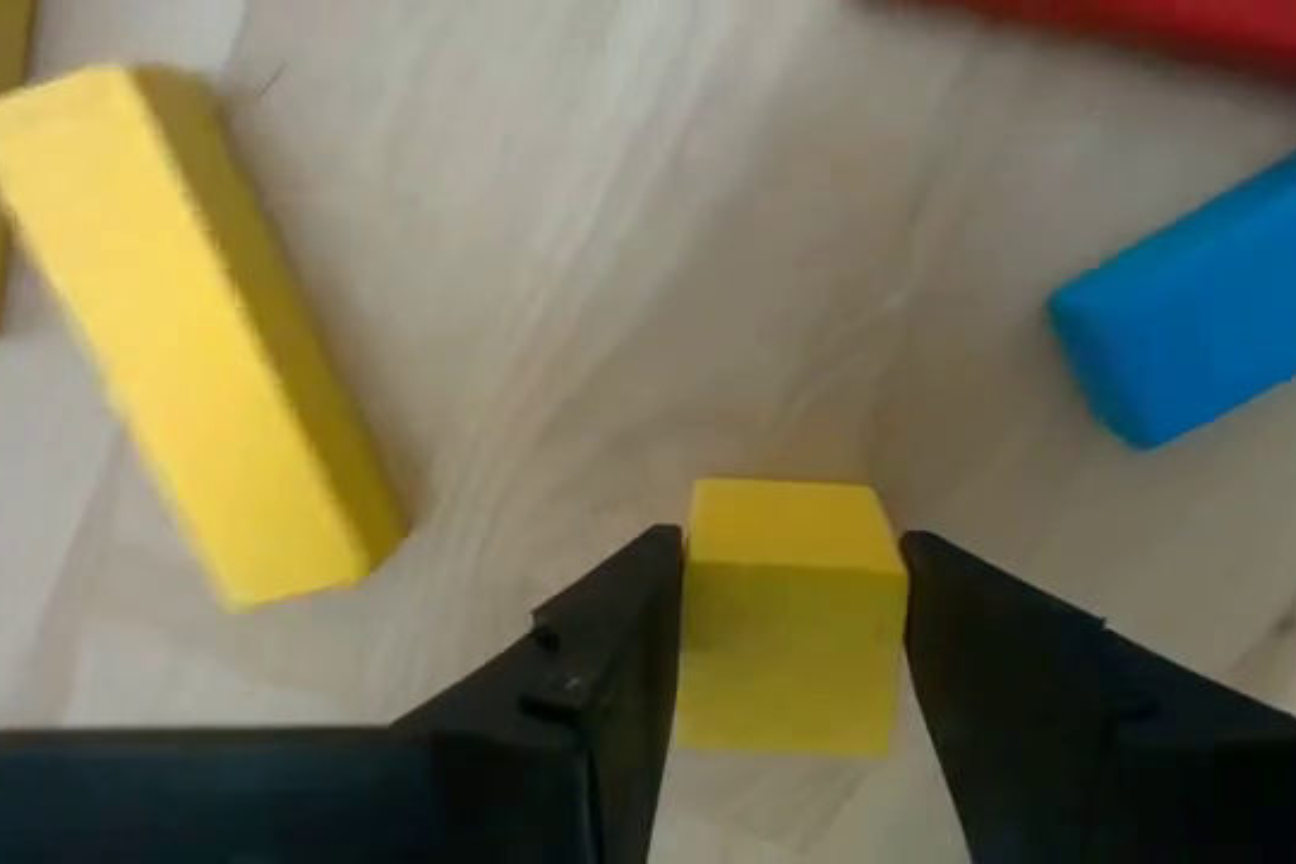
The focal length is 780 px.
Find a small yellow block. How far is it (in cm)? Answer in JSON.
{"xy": [783, 608], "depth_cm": 10.2}
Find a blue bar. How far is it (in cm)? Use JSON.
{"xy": [1273, 274], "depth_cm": 10.2}
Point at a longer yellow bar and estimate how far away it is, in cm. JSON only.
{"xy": [188, 325], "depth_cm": 10.8}
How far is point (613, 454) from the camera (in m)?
0.129
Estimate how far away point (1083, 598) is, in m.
0.135
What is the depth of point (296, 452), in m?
0.114
